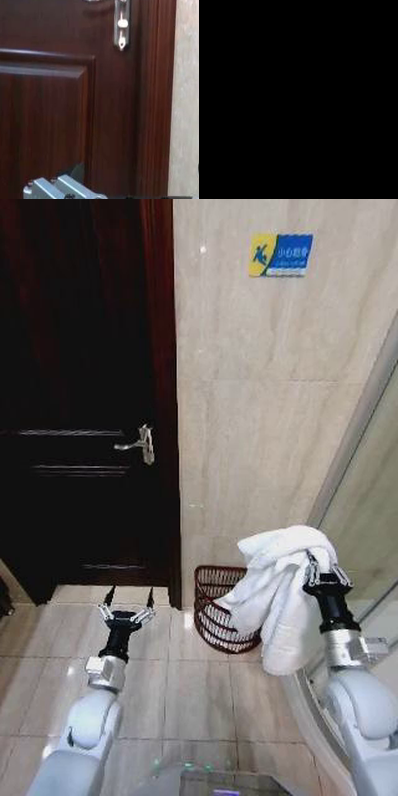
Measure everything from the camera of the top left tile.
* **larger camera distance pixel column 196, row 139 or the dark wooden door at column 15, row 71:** dark wooden door at column 15, row 71
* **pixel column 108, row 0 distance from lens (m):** 0.66
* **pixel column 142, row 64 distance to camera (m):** 0.59
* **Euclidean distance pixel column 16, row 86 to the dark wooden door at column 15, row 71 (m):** 0.03
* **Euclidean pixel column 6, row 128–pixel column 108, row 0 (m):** 0.38
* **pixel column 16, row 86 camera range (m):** 0.68
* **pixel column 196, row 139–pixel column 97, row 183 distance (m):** 0.29
